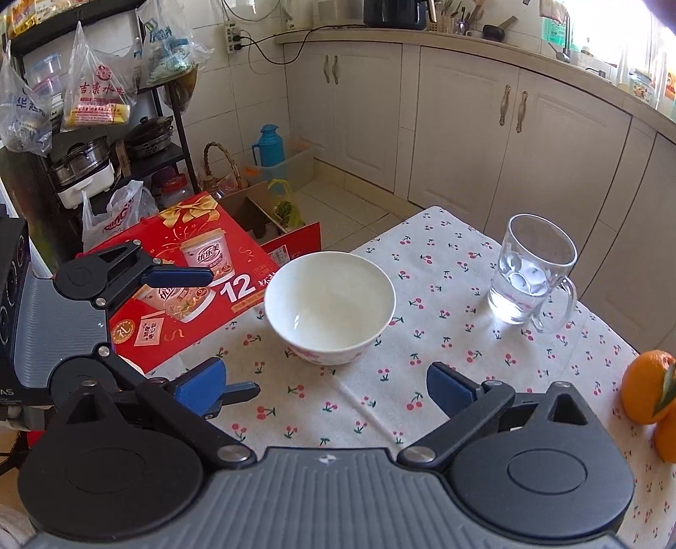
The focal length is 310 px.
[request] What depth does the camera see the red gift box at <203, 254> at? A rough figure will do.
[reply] 43 cm
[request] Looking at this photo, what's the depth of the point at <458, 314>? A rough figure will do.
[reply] 31 cm
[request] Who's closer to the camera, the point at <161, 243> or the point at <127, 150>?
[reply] the point at <161, 243>
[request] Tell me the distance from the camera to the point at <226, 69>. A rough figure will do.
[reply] 121 cm
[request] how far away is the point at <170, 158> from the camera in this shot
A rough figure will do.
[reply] 105 cm
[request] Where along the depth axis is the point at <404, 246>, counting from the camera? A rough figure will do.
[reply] 39 cm
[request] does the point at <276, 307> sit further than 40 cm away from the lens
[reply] no
